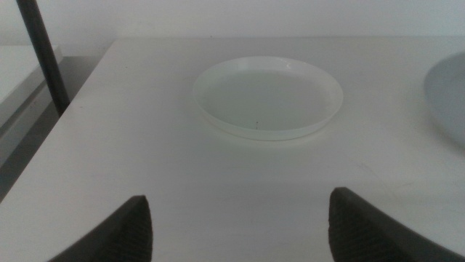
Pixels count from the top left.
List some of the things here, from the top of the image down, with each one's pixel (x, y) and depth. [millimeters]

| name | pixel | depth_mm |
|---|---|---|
| gray bowl | [444, 84] | 450 |
| black metal pole | [55, 94] | 411 |
| white round plate | [261, 98] | 420 |

